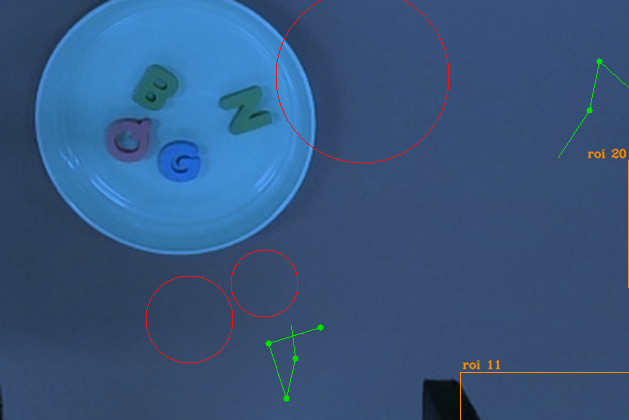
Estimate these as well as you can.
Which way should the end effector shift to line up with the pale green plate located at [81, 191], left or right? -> Left
